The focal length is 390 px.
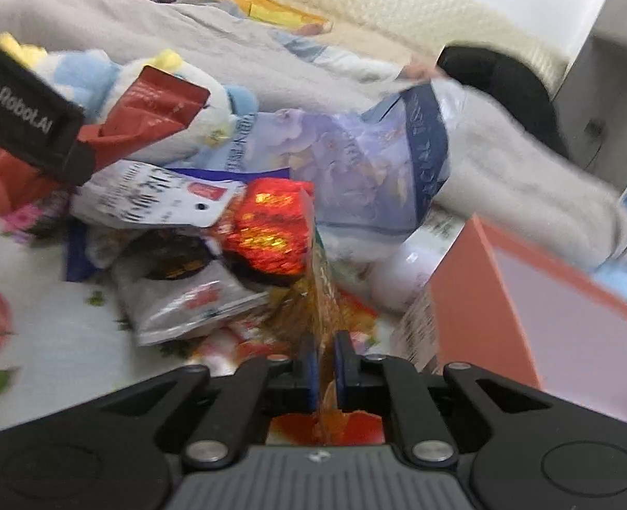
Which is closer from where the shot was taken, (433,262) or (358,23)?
(433,262)

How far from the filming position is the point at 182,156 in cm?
31.0

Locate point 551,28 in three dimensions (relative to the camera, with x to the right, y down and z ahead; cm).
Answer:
(122.6, -116.6, 145.3)

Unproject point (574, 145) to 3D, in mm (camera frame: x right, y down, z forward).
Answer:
(1444, -602, 1717)

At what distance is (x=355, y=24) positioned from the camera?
4.996 feet

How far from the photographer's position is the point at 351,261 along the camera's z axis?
0.984 ft

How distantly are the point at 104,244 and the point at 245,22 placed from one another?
67.0 cm

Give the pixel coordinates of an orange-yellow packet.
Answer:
[321,291]

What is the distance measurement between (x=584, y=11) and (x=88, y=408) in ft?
7.708

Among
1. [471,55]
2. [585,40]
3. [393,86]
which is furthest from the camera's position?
[585,40]

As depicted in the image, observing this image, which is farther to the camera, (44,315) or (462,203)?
(462,203)

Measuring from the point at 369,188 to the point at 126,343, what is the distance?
0.195 meters

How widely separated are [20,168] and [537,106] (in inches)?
46.03

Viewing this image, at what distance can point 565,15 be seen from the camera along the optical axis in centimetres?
139.1

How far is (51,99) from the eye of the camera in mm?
77

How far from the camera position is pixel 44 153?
85 mm

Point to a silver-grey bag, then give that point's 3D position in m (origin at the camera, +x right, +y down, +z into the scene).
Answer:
(191, 306), at (-0.066, 0.028, 0.200)

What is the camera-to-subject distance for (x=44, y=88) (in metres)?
0.072

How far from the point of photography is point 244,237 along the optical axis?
252mm
